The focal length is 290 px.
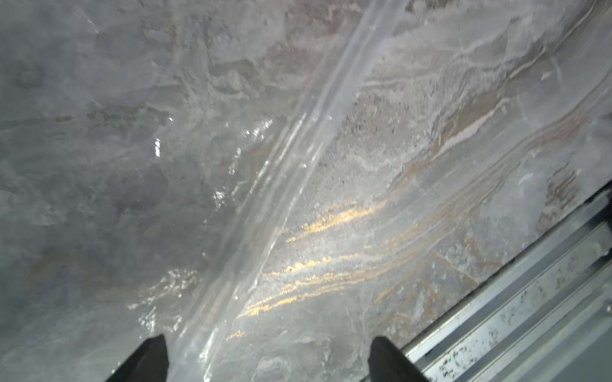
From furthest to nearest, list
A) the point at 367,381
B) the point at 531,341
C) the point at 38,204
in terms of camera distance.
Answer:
the point at 531,341 > the point at 367,381 > the point at 38,204

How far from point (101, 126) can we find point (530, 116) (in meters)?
0.281

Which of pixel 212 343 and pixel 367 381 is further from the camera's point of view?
pixel 367 381

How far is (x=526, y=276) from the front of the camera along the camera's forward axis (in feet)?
0.757

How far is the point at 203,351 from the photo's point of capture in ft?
0.533

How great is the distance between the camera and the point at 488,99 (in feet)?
0.709

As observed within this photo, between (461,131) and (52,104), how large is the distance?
24.7 centimetres

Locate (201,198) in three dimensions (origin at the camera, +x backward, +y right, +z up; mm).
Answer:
(-159, -60, -4)

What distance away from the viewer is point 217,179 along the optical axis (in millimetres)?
161

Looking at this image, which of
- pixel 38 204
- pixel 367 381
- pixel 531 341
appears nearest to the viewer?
pixel 38 204

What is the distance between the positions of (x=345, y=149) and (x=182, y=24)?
11.6 centimetres

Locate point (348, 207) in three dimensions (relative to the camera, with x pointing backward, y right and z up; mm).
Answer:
(-187, 26, -10)

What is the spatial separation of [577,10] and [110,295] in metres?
0.361

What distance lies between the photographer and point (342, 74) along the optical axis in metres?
0.182

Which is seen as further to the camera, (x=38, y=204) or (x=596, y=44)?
(x=596, y=44)

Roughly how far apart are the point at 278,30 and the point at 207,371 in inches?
7.63

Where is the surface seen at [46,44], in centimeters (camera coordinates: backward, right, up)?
(-13.3, -13.4, 7.1)

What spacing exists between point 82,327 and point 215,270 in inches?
3.00

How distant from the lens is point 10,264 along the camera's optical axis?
0.130 m

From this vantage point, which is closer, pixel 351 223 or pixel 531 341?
pixel 351 223

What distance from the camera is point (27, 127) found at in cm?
13.1

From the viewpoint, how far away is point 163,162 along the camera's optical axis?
152mm

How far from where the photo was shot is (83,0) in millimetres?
138
